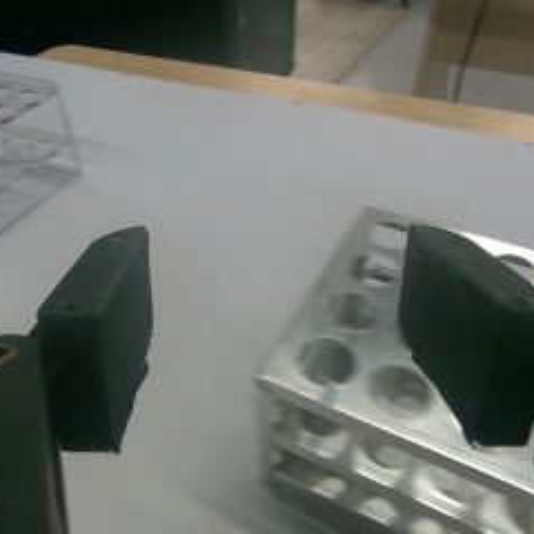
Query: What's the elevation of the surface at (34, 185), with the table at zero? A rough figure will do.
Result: 0 centimeters
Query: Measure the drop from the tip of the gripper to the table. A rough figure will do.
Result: 12 centimeters
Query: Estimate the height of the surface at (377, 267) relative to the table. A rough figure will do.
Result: 7 centimeters
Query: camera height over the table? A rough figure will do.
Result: 20 centimeters
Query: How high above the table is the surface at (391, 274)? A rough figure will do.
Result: 7 centimeters
